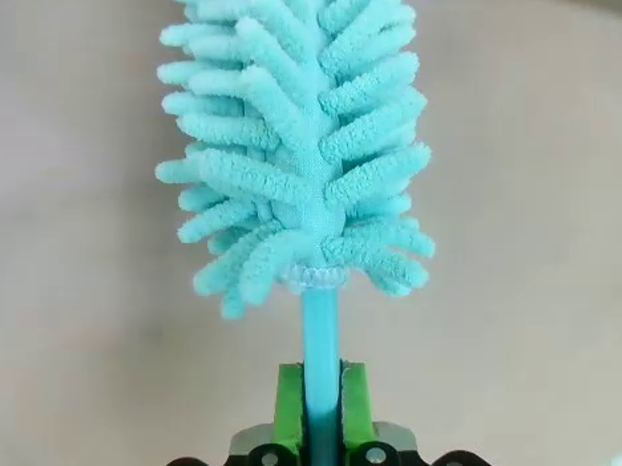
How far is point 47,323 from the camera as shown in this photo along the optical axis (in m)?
0.23

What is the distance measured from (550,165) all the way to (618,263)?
0.393ft

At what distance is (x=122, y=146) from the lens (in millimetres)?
237

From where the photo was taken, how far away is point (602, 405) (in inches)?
14.37

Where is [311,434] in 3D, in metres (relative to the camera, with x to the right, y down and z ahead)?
(0.000, 0.056, 0.125)

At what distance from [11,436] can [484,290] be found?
1.029 feet

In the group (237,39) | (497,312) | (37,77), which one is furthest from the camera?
(497,312)

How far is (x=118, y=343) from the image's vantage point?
0.24 m

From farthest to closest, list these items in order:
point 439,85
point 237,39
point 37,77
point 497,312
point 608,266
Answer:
point 608,266 → point 497,312 → point 439,85 → point 37,77 → point 237,39

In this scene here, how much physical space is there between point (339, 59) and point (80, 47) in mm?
186

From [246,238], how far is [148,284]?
0.15 m

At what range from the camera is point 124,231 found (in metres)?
0.24

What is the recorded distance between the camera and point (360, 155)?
0.11 meters

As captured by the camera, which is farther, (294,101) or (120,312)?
(120,312)

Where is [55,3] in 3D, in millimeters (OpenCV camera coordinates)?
(-139, -129, 219)

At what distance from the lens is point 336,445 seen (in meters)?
0.12

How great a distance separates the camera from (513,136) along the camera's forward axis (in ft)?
1.02

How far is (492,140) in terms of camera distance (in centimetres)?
30.5

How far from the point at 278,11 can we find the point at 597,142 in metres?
0.34

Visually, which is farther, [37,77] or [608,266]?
[608,266]

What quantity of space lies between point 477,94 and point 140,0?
217mm

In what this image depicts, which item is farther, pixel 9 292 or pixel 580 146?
pixel 580 146

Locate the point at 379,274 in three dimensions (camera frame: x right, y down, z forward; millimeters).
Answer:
(17, 10, 116)
